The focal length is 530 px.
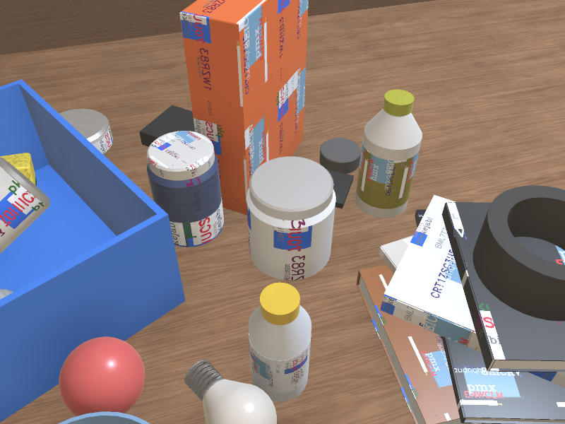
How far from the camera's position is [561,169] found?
2.256ft

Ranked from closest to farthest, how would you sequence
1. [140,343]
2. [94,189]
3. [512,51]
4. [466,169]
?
[140,343] < [94,189] < [466,169] < [512,51]

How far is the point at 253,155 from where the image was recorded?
0.579 m

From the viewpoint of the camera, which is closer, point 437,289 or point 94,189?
point 437,289

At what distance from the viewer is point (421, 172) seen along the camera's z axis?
68.1 centimetres

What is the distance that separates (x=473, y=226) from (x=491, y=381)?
0.140 meters

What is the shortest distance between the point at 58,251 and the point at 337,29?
650 mm

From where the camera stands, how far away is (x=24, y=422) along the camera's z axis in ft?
1.454

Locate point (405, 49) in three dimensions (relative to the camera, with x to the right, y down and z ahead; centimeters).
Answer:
(21.3, -28.0, 92.2)

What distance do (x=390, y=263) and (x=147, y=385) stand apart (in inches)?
10.02

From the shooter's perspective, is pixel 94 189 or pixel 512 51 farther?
pixel 512 51

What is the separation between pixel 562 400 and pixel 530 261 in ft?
0.371

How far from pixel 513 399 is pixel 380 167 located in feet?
0.857

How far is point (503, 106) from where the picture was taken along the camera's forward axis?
2.605ft

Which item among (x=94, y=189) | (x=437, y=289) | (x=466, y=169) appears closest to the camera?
(x=437, y=289)

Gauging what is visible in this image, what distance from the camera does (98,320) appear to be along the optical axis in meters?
0.461

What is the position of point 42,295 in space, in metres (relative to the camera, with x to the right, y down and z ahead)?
(-0.181, 0.063, 0.403)

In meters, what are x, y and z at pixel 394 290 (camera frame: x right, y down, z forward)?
(0.097, 0.068, 0.461)

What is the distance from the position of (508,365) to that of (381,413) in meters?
0.113

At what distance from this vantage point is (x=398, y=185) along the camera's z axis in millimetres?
588

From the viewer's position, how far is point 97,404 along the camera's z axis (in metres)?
0.405

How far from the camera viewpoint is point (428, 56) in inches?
35.66
